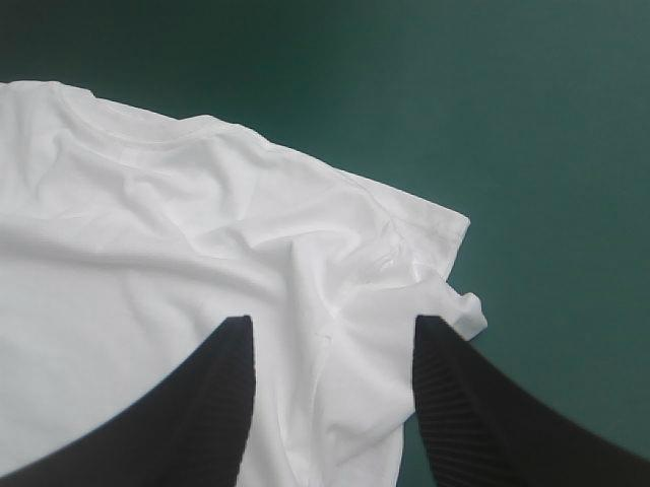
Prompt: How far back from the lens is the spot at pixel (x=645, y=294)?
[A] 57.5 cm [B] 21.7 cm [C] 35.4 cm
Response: C

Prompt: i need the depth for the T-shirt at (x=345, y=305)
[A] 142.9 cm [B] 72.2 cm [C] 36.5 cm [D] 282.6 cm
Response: C

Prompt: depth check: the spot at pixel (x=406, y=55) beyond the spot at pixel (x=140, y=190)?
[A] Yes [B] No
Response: A

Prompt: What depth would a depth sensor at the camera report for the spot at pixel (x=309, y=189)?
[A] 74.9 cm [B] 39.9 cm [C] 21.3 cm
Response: B

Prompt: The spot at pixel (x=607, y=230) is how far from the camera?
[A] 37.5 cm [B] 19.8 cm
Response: A

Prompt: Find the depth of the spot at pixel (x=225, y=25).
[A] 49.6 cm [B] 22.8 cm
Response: A

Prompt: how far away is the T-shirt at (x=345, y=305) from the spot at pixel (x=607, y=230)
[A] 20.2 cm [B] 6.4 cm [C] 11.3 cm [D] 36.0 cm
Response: A

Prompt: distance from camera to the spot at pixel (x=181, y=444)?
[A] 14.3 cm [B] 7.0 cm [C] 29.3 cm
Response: B

